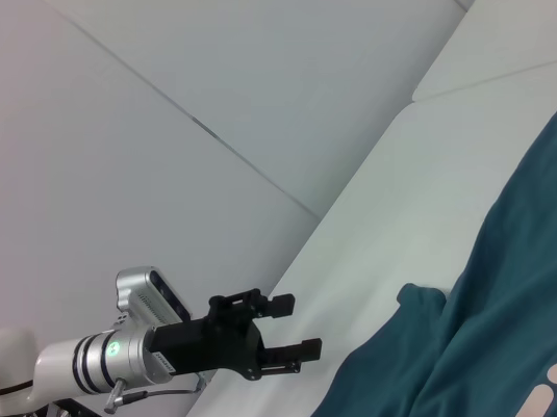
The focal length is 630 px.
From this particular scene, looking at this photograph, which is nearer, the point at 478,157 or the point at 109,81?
the point at 478,157

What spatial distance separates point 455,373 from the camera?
0.43m

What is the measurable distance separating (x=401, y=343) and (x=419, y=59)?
0.59m

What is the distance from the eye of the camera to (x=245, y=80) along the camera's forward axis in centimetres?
91.7

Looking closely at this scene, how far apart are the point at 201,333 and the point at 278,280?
38.1cm

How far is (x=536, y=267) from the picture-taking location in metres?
0.44

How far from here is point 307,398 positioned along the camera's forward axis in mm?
611

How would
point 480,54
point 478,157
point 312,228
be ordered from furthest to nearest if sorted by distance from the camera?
point 312,228, point 480,54, point 478,157

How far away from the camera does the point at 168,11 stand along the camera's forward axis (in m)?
0.88

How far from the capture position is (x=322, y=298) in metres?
0.73

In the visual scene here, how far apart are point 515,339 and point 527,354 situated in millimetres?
16

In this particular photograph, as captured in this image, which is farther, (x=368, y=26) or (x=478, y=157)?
(x=368, y=26)

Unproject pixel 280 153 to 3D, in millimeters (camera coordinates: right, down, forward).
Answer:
(3, -82, 938)

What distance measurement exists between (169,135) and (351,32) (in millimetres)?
317

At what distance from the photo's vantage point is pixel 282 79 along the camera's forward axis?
93.2 centimetres

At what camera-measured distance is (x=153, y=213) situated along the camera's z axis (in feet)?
2.91

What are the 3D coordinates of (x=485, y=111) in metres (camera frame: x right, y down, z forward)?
(0.226, -0.106, 0.688)

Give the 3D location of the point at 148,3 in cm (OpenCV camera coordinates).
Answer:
(-17.8, -28.2, 87.5)

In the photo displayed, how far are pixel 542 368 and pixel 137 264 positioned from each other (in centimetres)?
61.6

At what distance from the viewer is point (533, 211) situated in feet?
1.58

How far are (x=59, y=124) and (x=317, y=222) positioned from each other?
38.9 centimetres

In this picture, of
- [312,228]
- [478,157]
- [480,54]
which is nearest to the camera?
[478,157]
